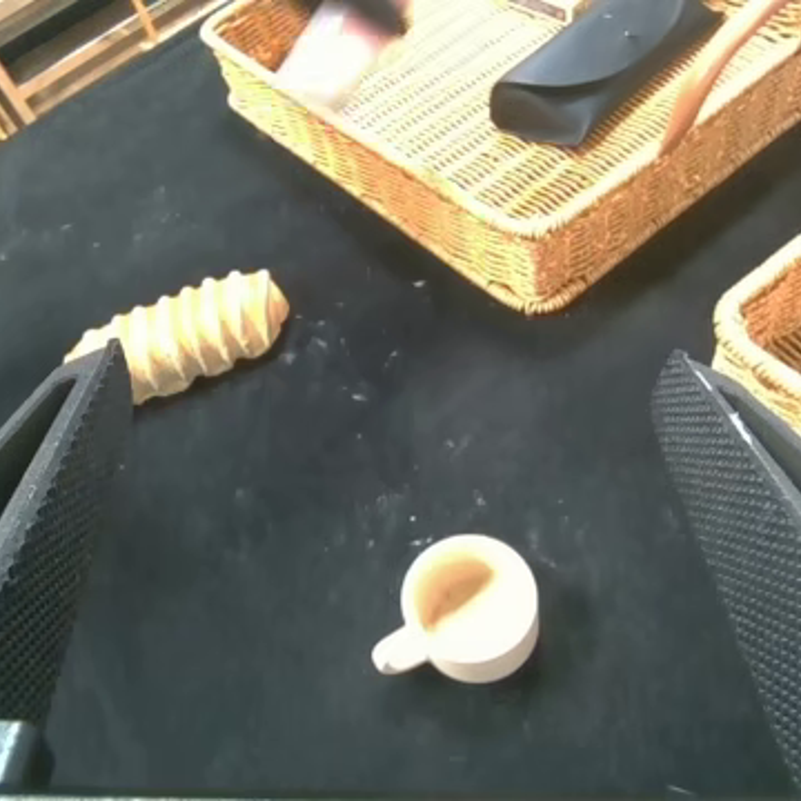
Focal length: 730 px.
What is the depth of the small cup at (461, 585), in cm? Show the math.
Actual span ≈ 6.1 cm
Edges: (451, 678), (467, 534)
Span in pixels = √((467 - 451)² + (678 - 534)²) = 145 px
Depth = focal length · actual span / span in pixels = 730 · 6.1 / 145 = 30.7 cm
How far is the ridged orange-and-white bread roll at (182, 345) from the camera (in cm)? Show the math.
Actual span ≈ 5.4 cm
Edges: (164, 299), (195, 377)
Span in pixels = √((195 - 164)² + (377 - 299)²) = 84 px
Depth = focal length · actual span / span in pixels = 730 · 5.4 / 84 = 46.9 cm
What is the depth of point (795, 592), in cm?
8.2
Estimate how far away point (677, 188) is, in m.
0.419
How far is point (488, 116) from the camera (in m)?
0.528
